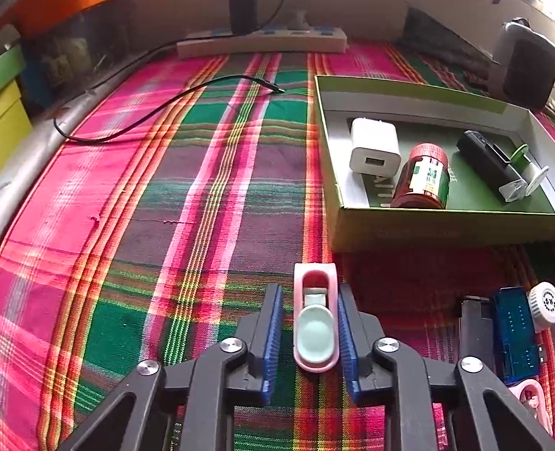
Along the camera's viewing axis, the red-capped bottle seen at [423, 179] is 12.9 cm out.
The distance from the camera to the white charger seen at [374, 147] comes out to 16.1 cm.
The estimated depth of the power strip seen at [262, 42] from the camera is 33.7 cm.
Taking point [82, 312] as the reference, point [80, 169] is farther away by 7.7 cm.
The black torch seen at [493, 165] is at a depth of 15.9 cm.
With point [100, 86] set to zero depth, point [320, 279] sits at -21.2 cm.
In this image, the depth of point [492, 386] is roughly 4.8 cm.
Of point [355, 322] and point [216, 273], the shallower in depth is point [355, 322].
